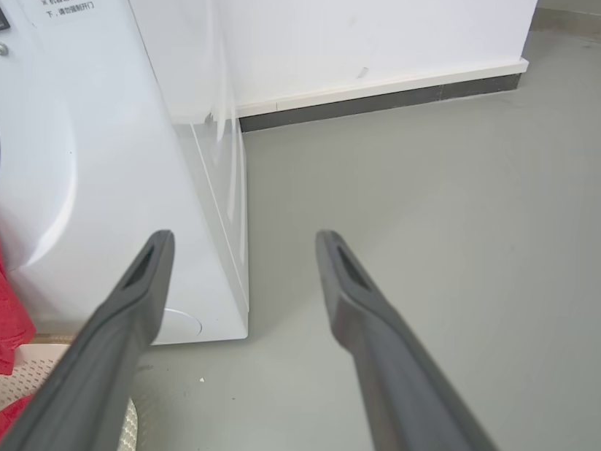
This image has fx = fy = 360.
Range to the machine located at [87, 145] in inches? 9.9 inches.
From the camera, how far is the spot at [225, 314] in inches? 18.3 inches.
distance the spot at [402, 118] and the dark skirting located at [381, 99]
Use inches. 2.7 inches.
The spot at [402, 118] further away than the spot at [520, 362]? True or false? True.
